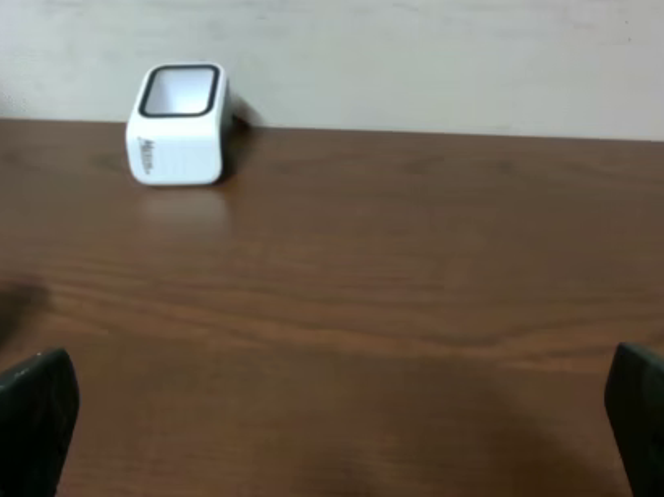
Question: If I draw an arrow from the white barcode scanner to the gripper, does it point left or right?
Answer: right

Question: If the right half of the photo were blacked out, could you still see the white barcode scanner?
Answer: yes

